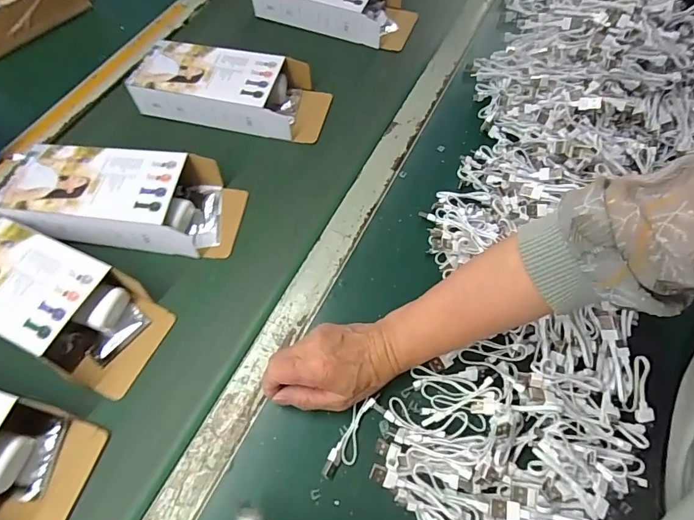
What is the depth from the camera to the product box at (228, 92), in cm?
57.9
